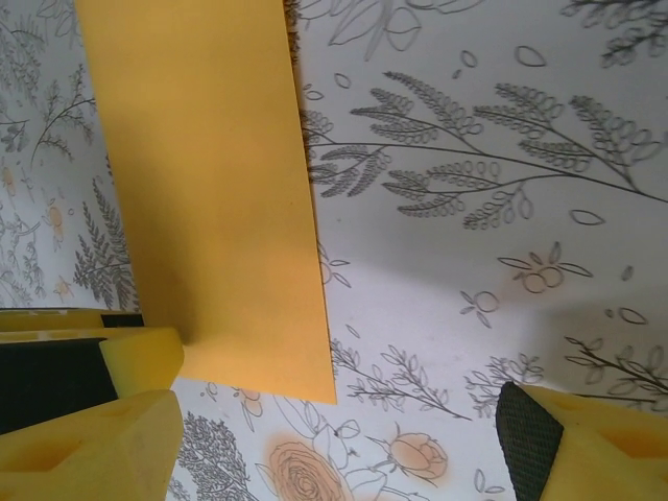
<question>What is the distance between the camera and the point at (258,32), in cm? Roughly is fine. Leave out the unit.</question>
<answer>12</answer>
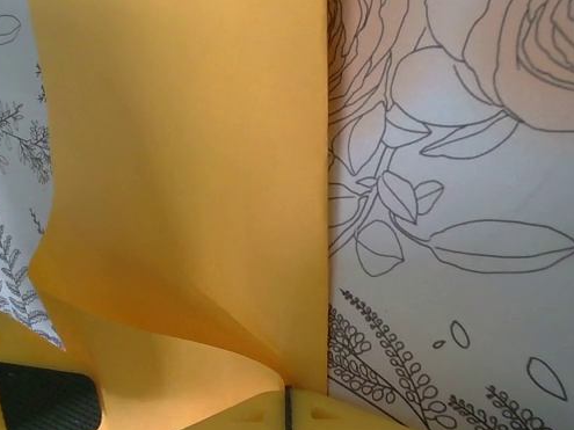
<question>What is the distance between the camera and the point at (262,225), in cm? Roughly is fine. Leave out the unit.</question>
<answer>9</answer>
